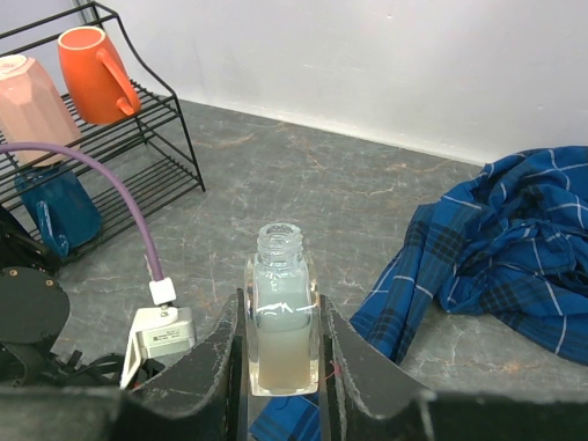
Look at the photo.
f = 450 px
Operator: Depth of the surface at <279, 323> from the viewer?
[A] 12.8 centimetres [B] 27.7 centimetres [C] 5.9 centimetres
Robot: [A] 12.8 centimetres
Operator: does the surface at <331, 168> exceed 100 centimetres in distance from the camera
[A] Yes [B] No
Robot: [B] No
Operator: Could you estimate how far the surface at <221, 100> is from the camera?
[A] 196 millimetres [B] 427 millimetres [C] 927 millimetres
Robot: [C] 927 millimetres
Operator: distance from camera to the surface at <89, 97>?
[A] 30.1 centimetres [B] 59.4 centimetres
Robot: [B] 59.4 centimetres
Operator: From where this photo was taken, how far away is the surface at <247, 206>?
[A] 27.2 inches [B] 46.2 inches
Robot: [A] 27.2 inches
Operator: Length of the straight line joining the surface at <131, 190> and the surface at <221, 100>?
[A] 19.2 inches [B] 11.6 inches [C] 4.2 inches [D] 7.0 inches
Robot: [B] 11.6 inches
